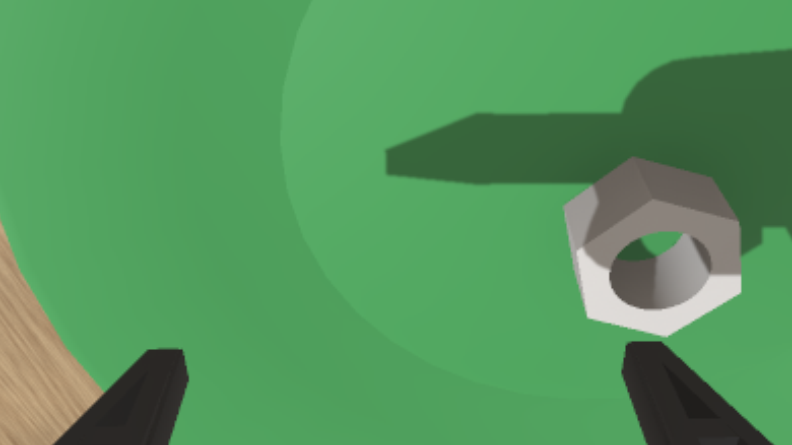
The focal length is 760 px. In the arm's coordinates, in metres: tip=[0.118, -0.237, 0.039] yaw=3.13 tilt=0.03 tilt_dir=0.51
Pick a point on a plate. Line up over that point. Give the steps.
Plate: at (415, 120)
Going straight down, the gripper lands at: (408, 167)
Error right in the picture ≈ 0.001 m
Error up in the picture ≈ 0.011 m
Picture right, in the arm's axes = (cos(yaw), sin(yaw)) = (cos(3.13), sin(3.13)) = (-1.000, 0.012)
Picture up, in the arm's axes = (-sin(yaw), cos(yaw)) = (-0.012, -1.000)
Move = error right × picture right + error up × picture up = 0.001 × (-1.000, 0.012) + 0.011 × (-0.012, -1.000) = (-0.001, -0.011) m
Goal = tip + move = (0.118, -0.237) + (-0.001, -0.011) = (0.117, -0.248) m
Length of the move = √((-0.001)² + (-0.011)²) = 0.011 m
Lined up already (within 0.02 m)? 0.011 < 0.02, so yes
